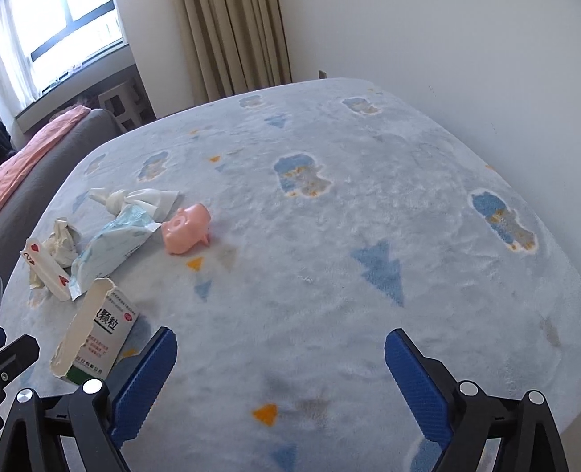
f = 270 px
- Distance of pixel (343, 80) from the lens?
- approximately 530 millimetres
- What's the straight distance from pixel (307, 303) over to pixel (187, 471)?
- approximately 135 millimetres
- how far away is pixel (501, 129) from pixel (170, 464)
- approximately 567 millimetres
- Is the camera more than 200 millimetres away from pixel (187, 471)?
- no
- is the camera less than 250 millimetres away from pixel (233, 336)
- yes
- Find the distance between pixel (343, 80) and pixel (233, 336).
- approximately 571 millimetres
- How far into the scene is pixel (170, 464), counting from the camera?
- approximately 108 millimetres
